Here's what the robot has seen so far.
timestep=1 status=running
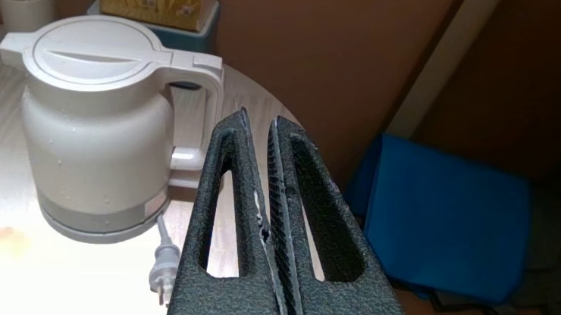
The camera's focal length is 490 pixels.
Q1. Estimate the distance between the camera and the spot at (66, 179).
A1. Around 16.3 inches

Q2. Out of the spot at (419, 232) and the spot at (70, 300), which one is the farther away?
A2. The spot at (419, 232)

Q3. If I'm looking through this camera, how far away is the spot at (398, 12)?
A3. Around 30.9 inches

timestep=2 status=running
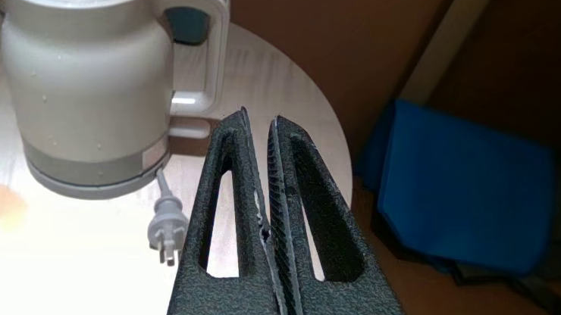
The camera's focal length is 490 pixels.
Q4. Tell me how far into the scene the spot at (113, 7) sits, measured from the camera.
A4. Around 12.6 inches

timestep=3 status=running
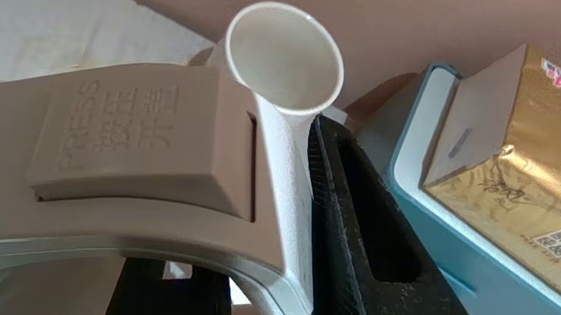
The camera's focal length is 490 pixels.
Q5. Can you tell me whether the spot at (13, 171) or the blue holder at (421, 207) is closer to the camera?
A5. The spot at (13, 171)

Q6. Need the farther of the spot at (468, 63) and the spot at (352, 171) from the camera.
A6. The spot at (468, 63)

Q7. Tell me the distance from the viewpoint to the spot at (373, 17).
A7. Around 13.1 inches

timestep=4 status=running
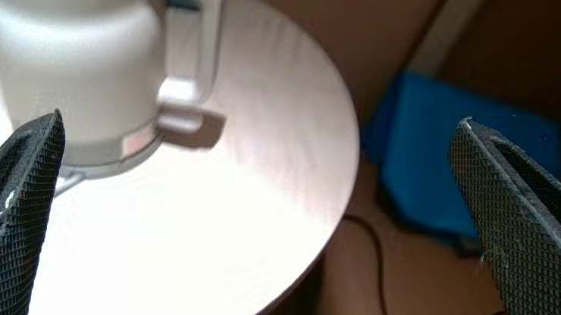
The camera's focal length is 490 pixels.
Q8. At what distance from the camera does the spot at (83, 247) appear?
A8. Around 14.6 inches

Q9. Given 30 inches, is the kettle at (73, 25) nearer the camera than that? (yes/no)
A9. Yes

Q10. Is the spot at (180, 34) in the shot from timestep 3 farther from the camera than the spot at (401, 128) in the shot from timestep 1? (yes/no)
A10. No

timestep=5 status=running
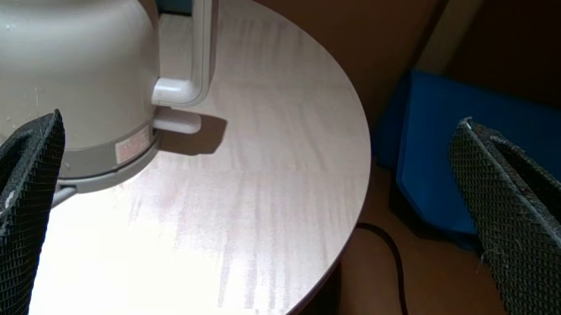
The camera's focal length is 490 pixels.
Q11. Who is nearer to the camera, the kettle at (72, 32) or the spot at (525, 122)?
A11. The kettle at (72, 32)

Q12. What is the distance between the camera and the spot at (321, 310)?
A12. Around 29.9 inches

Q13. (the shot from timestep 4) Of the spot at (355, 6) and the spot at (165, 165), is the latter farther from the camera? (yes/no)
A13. No

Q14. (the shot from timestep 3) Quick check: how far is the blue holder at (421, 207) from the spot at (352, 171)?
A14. Around 8.0 inches

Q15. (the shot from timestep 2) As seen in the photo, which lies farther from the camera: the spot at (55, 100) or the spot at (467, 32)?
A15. The spot at (467, 32)

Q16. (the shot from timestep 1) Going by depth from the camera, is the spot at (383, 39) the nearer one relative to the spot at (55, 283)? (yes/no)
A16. No

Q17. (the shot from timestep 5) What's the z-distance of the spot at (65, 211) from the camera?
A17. Around 14.6 inches

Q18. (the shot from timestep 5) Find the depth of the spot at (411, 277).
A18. Around 29.0 inches

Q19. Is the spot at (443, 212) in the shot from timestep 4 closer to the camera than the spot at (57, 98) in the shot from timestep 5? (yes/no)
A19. No

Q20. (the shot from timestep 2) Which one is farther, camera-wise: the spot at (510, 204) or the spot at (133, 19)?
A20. The spot at (510, 204)

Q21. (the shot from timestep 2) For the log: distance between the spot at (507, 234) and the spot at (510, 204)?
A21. Around 1.9 inches

